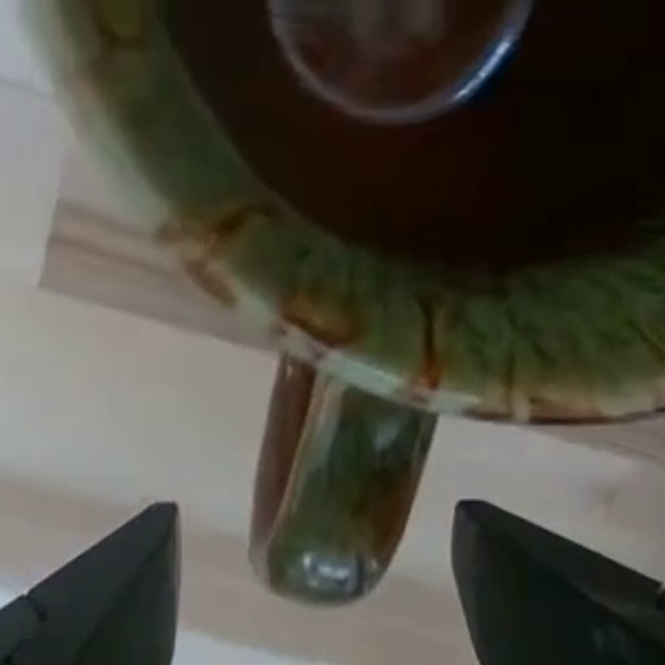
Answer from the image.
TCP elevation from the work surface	3.4 inches
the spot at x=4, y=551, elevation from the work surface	0.0 inches
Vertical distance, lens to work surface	7.1 inches
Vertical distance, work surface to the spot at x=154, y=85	4.2 inches
